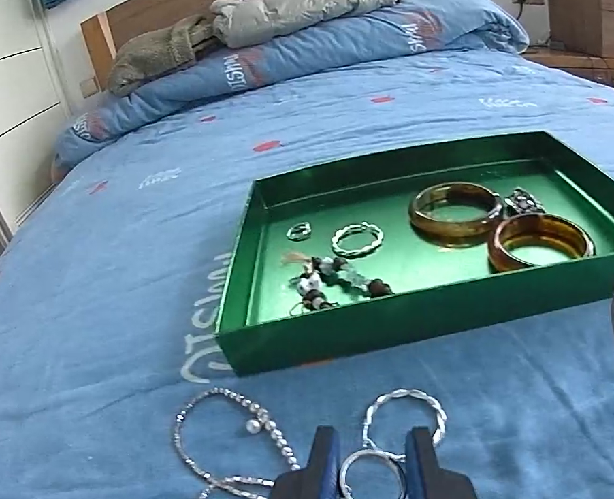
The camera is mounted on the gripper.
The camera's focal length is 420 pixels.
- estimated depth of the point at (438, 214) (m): 0.328
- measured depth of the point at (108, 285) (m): 0.391
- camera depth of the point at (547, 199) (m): 0.319
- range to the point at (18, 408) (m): 0.278
